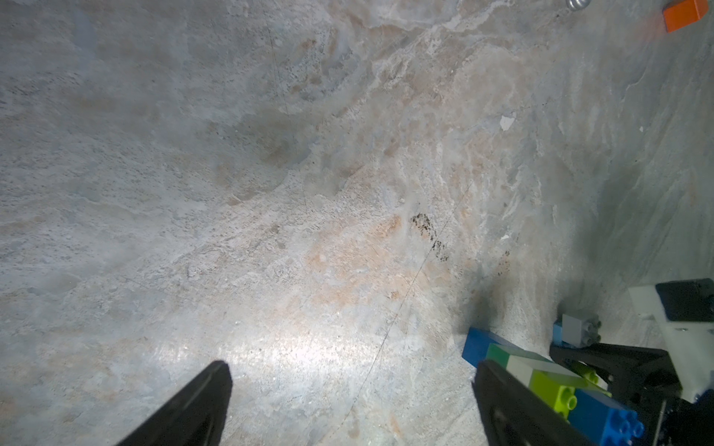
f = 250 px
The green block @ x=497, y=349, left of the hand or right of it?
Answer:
right
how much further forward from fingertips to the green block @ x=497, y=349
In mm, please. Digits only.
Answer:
90
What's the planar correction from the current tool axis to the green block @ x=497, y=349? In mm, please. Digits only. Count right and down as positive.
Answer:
(127, 102)
